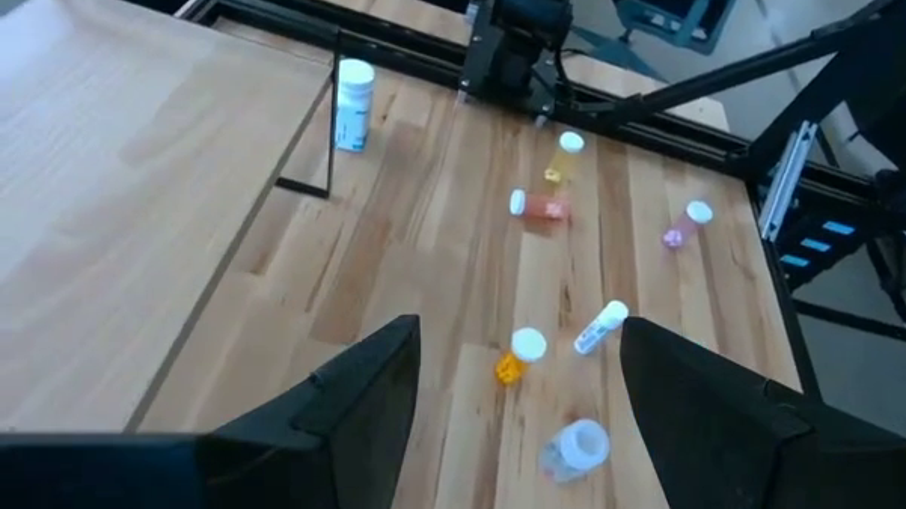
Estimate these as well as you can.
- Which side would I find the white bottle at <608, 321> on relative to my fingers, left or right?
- Right
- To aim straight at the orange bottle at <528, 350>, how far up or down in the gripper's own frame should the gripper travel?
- 5.5 inches down
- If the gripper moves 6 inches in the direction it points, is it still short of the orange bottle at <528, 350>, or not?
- Yes
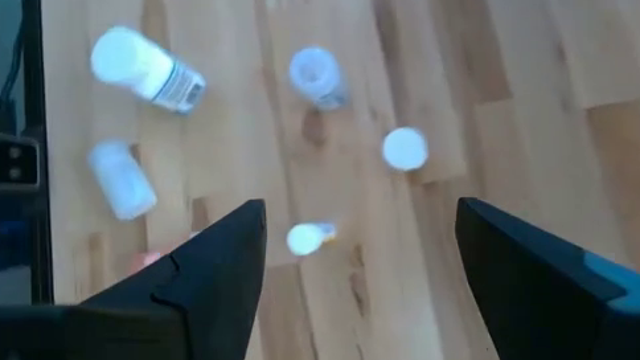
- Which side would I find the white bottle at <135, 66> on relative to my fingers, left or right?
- Left
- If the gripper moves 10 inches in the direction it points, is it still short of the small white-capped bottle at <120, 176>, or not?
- No
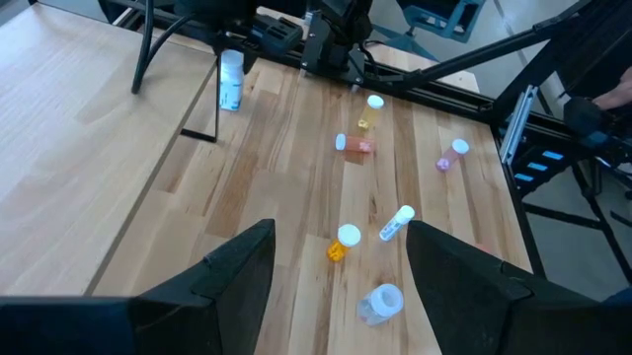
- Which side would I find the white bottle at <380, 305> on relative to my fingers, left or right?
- Right
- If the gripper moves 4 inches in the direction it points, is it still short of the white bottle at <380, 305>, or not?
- Yes
